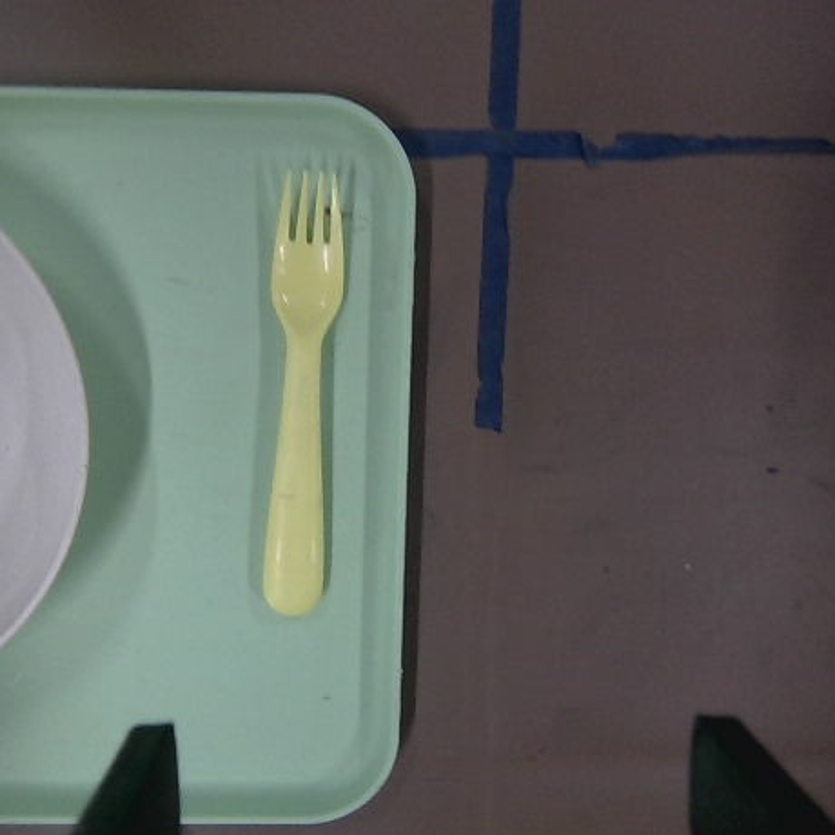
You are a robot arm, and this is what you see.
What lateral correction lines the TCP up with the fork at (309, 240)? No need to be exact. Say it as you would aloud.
left three centimetres

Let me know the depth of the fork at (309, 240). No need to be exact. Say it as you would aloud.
thirty centimetres

